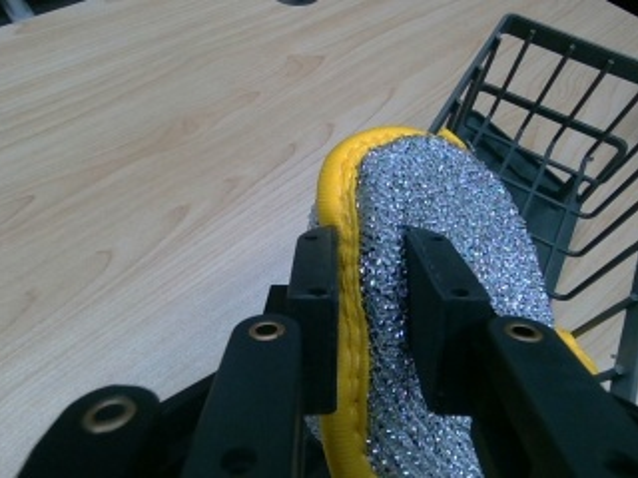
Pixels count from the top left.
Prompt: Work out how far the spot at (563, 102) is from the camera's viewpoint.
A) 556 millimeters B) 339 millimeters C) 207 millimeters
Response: B) 339 millimeters

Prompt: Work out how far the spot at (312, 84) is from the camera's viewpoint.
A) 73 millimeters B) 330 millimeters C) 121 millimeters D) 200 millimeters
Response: B) 330 millimeters

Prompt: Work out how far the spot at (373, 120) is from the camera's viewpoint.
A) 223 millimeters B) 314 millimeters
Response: B) 314 millimeters

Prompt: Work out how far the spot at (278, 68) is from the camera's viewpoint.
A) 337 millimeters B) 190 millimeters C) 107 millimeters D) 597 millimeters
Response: A) 337 millimeters

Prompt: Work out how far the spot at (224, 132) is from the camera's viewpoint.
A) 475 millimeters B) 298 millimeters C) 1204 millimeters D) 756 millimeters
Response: B) 298 millimeters

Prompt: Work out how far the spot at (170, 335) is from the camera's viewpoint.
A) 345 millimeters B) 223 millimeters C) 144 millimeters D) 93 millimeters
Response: B) 223 millimeters

